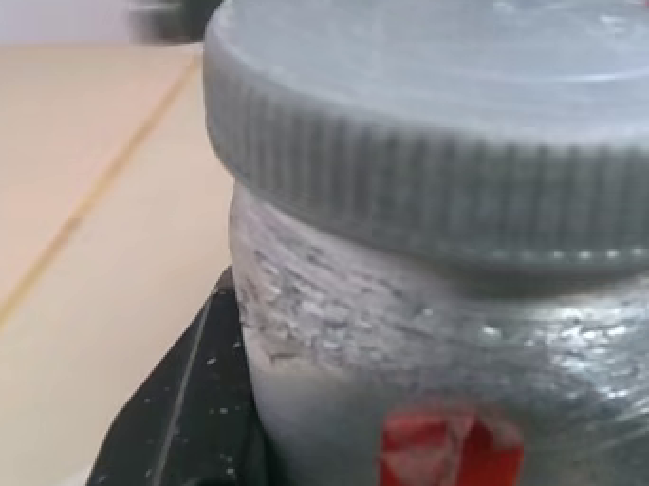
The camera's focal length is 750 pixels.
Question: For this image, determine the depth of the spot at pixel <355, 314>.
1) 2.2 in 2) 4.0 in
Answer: 1

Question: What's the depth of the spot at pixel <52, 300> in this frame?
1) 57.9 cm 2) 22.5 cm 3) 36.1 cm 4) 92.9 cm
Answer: 3

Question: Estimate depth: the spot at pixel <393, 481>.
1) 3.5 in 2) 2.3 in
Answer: 2

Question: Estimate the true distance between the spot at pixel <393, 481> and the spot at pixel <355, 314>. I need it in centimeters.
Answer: 1.4 cm.

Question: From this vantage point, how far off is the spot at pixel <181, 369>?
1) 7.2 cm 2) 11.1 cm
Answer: 1

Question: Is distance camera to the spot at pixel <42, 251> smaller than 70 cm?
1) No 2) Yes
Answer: 2

